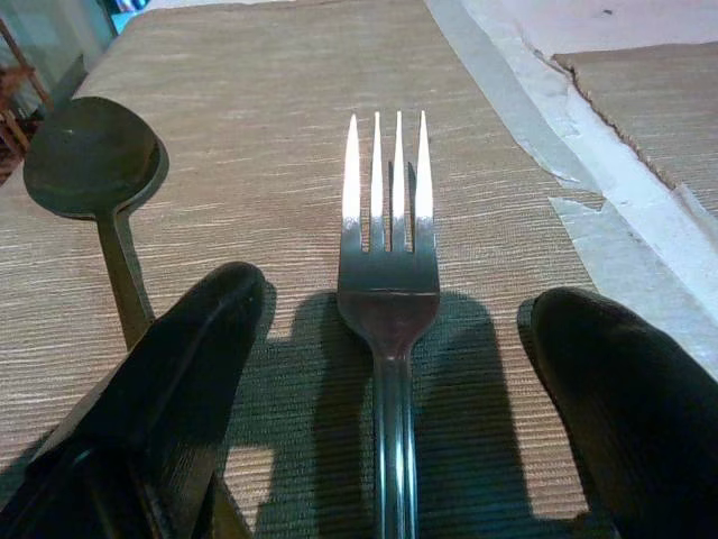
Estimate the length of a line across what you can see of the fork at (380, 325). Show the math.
Real size: about 1.9 cm
Endpoints: (348, 325), (430, 325)
Apparent size = 430 - 348 = 82 px
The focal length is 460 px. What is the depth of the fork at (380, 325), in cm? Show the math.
Depth = focal length * real size / apparent size = 460 * 1.9 / 82 = 10.7 cm
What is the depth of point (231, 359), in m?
0.086
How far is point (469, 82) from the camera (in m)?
0.197
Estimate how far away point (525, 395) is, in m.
0.099
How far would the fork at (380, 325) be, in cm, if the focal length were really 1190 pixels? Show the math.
Depth = focal length * real size / apparent size = 1190 * 1.9 / 82 = 27.6 cm
